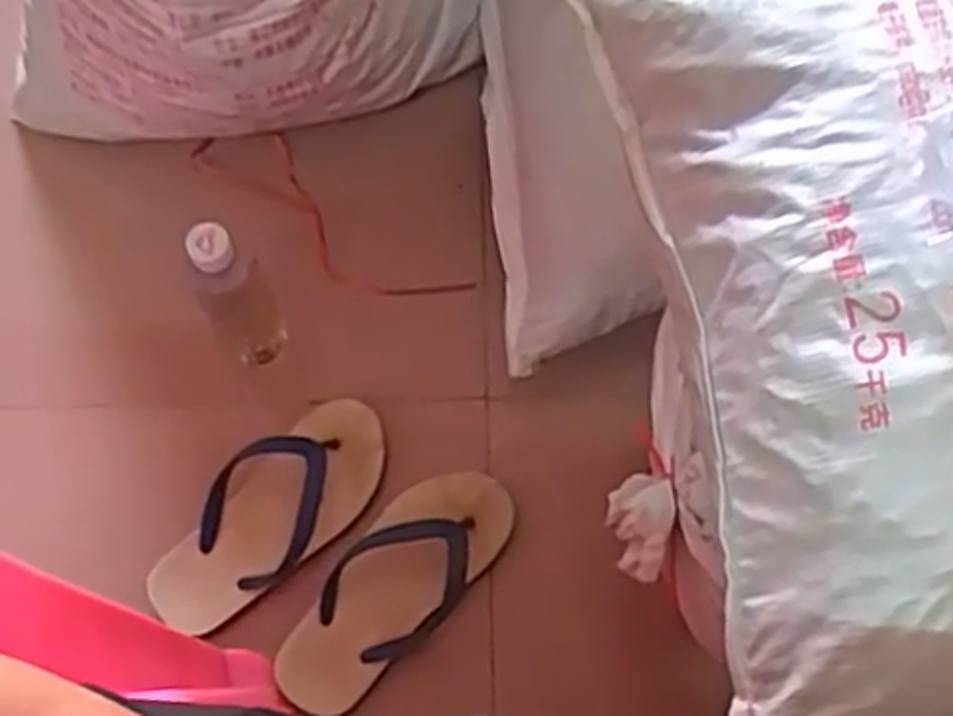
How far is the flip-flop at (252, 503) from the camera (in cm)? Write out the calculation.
Endpoints: (150, 604), (380, 420)
Real size ~ 24.4 cm
Size in pixels = sqrt((380 - 150)**2 + (604 - 420)**2) = 295 px
Focal length ~ 1110 px
Distance = focal length * real size / size in pixels = 1110 * 24.4 / 295 = 91.8 cm
